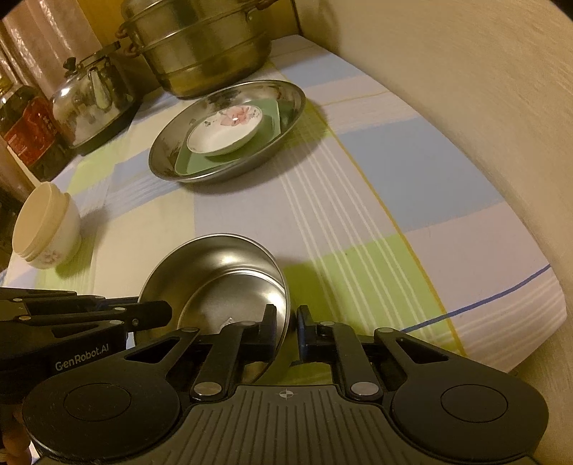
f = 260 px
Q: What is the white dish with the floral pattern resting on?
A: A green plate
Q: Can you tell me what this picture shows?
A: A black gripper is at a shiny steel bowl over a striped cloth, with other metal cookware, stacked dishes, pale cups and a bottle of dark liquid further back.
Q: the depth at the point at (209,240)? Reply in plain English.
A: Roughly 16.7 centimetres.
Q: Tell me the distance from the viewpoint to the big steel pot at pixel (201,47). Reply in plain English.
A: That's 35.4 centimetres.
Q: How far off is the green square plate at pixel (193,163) from whoever took this picture? Reply in plain English.
A: It's about 32.2 centimetres away.
Q: At what distance from the camera does the white flowered dish at pixel (224,130) appear? Reply in plain English.
A: 34.3 centimetres or so.
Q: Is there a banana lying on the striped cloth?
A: No, there is no banana on the cloth.
